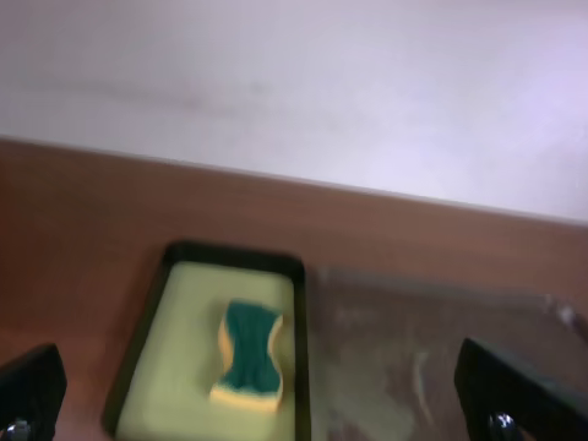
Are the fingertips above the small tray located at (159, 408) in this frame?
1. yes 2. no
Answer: 1
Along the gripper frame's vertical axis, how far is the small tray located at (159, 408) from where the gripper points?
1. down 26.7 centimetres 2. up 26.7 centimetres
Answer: 1
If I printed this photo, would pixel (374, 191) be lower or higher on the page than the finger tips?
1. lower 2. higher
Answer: 2
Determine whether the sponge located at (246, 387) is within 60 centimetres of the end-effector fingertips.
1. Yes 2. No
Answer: 1
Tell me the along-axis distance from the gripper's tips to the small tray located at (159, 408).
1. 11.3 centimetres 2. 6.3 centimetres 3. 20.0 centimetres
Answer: 3
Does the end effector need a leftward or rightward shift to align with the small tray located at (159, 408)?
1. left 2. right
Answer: 1
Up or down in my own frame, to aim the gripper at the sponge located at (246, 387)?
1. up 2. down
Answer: 2
